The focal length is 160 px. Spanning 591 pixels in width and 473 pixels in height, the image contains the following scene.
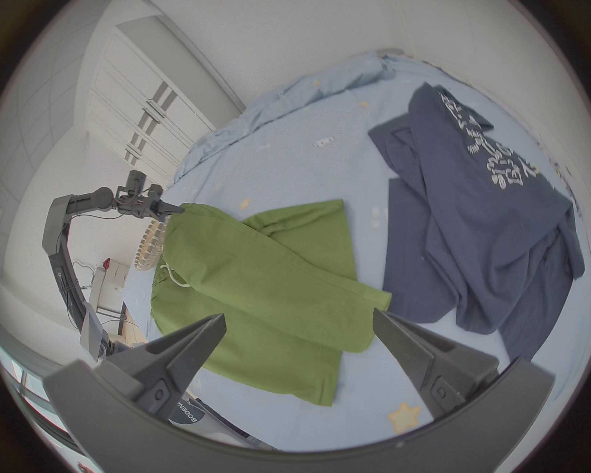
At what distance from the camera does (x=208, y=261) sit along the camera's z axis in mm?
258

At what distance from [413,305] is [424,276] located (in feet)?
0.111

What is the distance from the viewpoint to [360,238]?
19.9 centimetres

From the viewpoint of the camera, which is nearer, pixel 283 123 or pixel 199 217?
pixel 199 217

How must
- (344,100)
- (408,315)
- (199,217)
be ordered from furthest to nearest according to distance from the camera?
(344,100)
(199,217)
(408,315)

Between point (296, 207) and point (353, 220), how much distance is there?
9.0 cm

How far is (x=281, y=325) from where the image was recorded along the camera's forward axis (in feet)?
0.580

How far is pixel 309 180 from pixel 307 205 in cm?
8.2

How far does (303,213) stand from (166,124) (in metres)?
1.790

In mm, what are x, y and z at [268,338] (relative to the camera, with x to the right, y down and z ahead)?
(-34, 135, 188)

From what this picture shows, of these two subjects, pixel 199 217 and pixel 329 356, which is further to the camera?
pixel 199 217

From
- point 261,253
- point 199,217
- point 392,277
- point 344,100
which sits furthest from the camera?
point 344,100

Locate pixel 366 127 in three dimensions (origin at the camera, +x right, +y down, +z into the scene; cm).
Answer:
(16.2, -24.4, 29.6)

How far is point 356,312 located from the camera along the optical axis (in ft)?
0.490

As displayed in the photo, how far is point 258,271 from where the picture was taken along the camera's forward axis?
224 mm

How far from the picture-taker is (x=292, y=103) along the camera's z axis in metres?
0.527

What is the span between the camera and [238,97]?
1280 millimetres

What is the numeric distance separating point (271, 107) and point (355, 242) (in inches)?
27.82

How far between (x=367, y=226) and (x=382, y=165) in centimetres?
12.1

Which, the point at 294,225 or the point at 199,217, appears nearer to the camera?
the point at 294,225

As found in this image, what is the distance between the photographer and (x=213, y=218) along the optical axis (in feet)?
1.105

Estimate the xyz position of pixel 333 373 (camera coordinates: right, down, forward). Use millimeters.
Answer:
(41, 146, 136)

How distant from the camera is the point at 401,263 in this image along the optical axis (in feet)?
0.521
